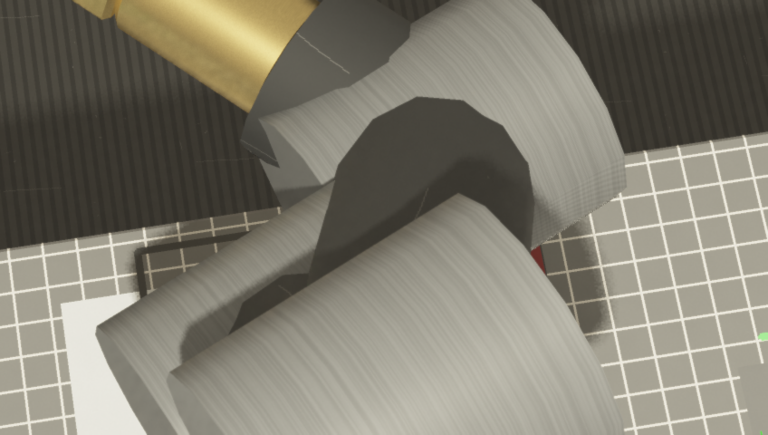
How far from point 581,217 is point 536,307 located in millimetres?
248

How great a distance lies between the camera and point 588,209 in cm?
107.5

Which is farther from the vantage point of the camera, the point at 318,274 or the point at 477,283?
the point at 318,274

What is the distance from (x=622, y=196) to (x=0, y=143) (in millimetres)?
1127

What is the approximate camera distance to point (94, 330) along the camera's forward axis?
1208mm

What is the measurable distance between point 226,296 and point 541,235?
0.513 ft

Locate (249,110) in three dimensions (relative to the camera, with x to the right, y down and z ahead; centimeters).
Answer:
(-5.5, -4.4, 108.6)

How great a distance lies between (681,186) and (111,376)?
0.906 feet

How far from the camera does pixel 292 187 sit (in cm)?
107.9

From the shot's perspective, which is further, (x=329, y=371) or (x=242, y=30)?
(x=242, y=30)

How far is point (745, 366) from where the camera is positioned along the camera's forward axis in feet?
3.941

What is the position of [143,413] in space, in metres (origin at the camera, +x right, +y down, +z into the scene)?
(-0.091, 0.075, 1.014)

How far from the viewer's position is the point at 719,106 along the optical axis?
2.282m

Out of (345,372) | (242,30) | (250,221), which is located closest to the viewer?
(345,372)

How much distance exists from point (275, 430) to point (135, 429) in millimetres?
371

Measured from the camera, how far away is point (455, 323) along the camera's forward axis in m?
0.842

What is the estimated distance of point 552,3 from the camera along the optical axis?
91.31 inches

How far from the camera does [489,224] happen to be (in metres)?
0.862

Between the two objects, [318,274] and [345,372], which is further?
[318,274]

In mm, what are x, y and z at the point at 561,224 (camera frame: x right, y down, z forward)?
(72, 3, 1072)

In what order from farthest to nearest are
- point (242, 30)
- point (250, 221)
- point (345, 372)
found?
1. point (250, 221)
2. point (242, 30)
3. point (345, 372)

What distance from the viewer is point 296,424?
82.9 centimetres

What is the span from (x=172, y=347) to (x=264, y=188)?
1.297 meters
